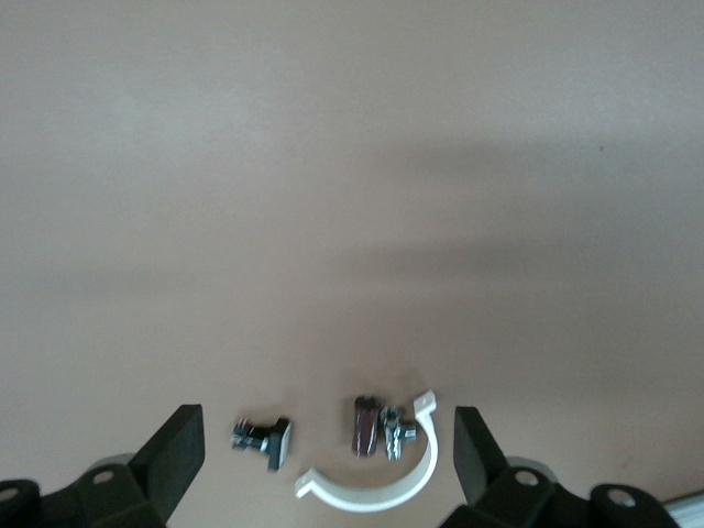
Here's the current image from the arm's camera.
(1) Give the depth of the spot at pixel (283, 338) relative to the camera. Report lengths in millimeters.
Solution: Approx. 460 millimeters
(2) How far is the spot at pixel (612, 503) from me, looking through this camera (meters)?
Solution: Approx. 0.095 meters
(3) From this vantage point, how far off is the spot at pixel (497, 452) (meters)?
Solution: Approx. 0.121 meters
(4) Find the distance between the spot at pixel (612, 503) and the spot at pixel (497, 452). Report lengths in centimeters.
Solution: Approx. 3.1 centimeters
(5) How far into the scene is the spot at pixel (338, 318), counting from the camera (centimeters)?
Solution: Approx. 45.4 centimeters
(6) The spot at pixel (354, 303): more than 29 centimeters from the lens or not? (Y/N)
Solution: Y
